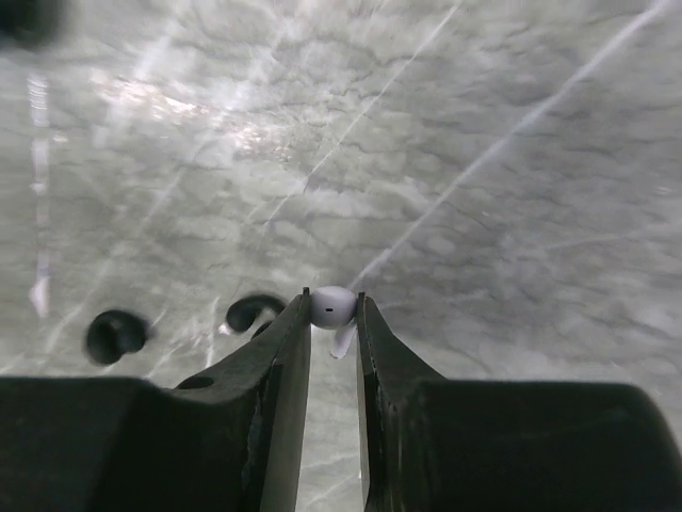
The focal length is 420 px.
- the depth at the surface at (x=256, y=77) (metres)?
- 0.135 m
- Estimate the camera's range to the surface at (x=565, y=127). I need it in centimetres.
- 13.2 cm
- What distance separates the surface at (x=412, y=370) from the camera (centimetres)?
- 8.3 cm
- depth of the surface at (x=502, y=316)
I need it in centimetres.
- 16.5 cm
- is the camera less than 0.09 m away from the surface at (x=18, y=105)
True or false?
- False
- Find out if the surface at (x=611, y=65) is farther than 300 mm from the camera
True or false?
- False
